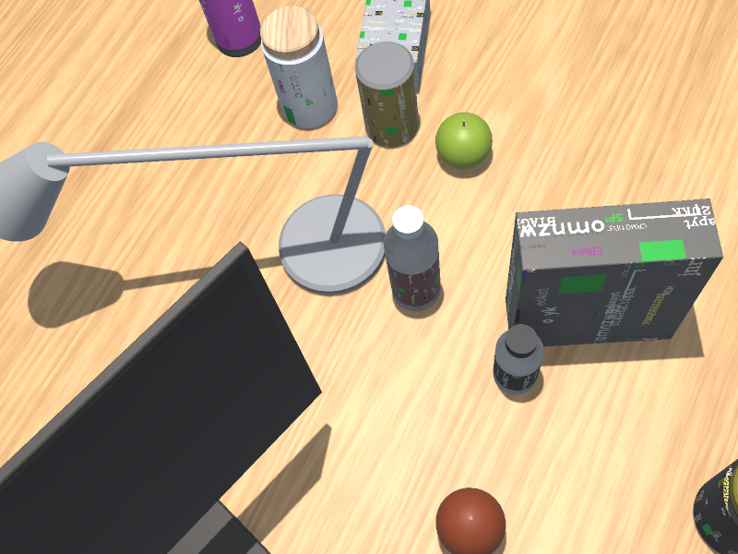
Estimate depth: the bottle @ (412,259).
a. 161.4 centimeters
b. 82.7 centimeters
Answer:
b. 82.7 centimeters
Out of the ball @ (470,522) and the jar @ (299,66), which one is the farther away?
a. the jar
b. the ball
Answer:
a. the jar
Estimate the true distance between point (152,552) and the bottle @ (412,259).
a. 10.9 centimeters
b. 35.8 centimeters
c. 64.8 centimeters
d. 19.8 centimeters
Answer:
b. 35.8 centimeters
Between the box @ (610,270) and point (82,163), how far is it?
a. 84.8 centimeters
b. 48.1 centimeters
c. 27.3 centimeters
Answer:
b. 48.1 centimeters
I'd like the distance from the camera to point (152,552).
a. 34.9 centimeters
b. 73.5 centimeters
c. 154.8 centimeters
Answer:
b. 73.5 centimeters
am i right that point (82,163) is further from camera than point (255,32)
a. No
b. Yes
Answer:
a. No
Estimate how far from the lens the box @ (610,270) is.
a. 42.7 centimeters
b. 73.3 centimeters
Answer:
b. 73.3 centimeters
